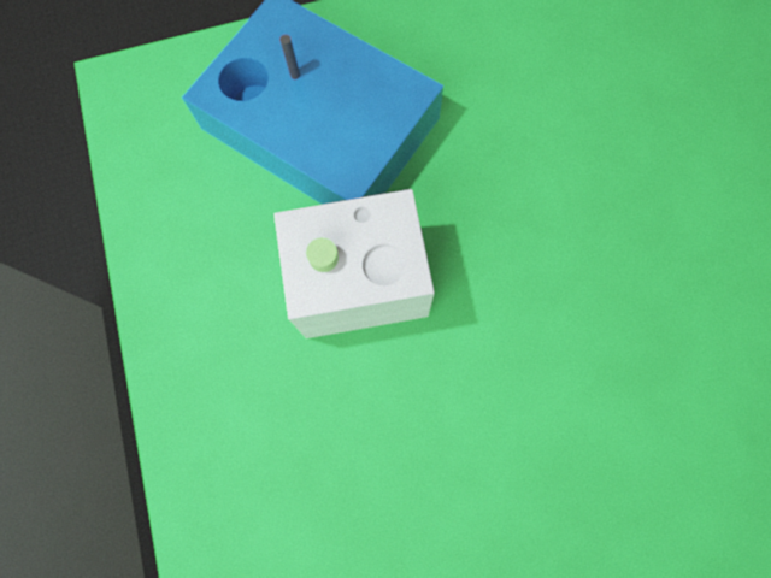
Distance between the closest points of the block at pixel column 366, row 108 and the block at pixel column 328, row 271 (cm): 0.7 cm
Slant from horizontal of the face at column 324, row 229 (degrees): 0°
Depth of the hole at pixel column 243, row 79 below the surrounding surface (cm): 3.8 cm
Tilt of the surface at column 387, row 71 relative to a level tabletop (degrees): 0°
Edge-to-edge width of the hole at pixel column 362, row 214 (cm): 1.2 cm
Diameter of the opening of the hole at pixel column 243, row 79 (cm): 4.1 cm
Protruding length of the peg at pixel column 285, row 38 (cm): 4.2 cm
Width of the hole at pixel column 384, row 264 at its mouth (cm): 3.0 cm
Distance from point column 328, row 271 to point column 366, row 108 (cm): 14.7 cm
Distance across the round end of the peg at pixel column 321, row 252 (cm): 2.0 cm
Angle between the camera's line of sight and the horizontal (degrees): 75°
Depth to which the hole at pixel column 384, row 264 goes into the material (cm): 0.5 cm
